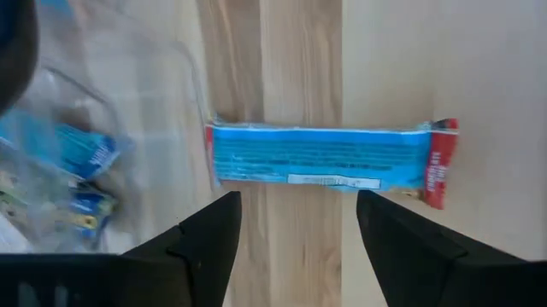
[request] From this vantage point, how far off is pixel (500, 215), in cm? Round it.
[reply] Around 13 centimeters.
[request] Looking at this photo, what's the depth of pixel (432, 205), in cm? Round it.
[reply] Roughly 13 centimeters from the viewpoint.
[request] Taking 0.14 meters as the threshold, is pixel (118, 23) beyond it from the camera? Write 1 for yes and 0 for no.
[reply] 1
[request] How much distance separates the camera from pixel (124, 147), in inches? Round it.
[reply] It's roughly 8 inches from the lens.
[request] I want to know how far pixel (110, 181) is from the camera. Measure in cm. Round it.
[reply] 20 centimeters or so.
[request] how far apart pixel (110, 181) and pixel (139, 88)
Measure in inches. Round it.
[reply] About 3 inches apart.
